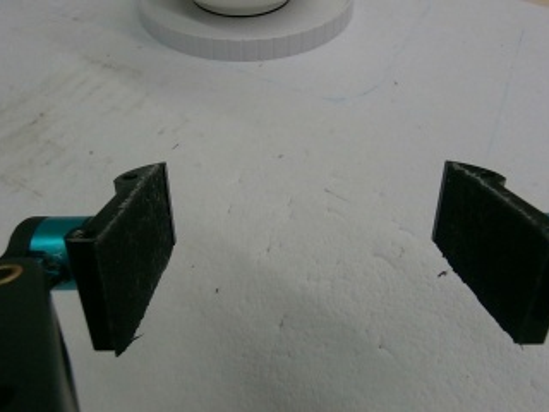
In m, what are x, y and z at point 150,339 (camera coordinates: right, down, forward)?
(-0.046, 0.050, 0.139)

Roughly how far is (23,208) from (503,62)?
11.74 inches

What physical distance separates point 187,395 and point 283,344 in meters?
0.04

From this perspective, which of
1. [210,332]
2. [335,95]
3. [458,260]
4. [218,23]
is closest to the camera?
[458,260]

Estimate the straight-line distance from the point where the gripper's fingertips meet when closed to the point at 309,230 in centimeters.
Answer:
5.6

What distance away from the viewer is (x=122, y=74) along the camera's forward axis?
0.782ft

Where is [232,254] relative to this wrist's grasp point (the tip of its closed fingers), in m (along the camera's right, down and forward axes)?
(-0.027, 0.015, 0.048)

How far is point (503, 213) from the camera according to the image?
8.3 cm

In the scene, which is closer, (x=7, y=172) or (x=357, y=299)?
(x=357, y=299)

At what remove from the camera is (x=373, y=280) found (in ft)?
0.50

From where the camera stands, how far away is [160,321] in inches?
5.62

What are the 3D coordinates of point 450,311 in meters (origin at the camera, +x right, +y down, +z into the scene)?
(0.069, 0.041, 0.146)

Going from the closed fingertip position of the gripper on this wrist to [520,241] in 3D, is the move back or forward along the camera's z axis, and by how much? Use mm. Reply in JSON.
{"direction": "back", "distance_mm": 34}

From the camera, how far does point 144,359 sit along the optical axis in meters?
0.14

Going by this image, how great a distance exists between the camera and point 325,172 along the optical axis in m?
0.19

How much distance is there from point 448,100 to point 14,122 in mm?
253

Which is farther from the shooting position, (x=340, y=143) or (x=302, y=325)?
(x=340, y=143)

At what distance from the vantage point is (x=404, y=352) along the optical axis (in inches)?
5.36

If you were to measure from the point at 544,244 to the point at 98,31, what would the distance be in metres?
0.30

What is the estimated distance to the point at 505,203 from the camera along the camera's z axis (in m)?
0.08

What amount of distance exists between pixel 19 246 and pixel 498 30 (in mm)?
324

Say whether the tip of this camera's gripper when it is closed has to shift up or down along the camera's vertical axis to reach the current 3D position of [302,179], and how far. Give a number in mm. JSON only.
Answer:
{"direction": "up", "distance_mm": 20}

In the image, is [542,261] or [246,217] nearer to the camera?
[542,261]

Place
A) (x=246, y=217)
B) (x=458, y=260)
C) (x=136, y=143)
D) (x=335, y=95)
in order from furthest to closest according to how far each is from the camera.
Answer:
(x=335, y=95) → (x=136, y=143) → (x=246, y=217) → (x=458, y=260)

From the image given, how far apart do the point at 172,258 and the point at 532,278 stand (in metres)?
0.13

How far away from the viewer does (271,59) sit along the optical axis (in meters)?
0.25

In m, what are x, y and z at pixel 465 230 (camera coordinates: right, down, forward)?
(0.050, 0.006, 0.096)
